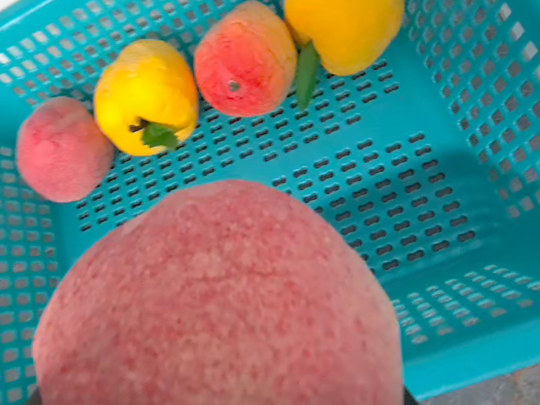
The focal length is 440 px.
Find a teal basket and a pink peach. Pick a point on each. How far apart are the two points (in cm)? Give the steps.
Teal basket: pixel (492, 163), depth ≈ 25.0 cm
Pink peach: pixel (65, 154), depth ≈ 30.7 cm
Gap across the image ≈ 26.1 cm
Depth gap = 30.7 − 25.0 = 5.7 cm
Total distance = √(gap across the image² + depth gap²) = √(26.1² + 5.7²) = 26.7 cm
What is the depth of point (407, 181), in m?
0.284
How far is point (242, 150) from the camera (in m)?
0.327
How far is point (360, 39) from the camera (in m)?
0.274
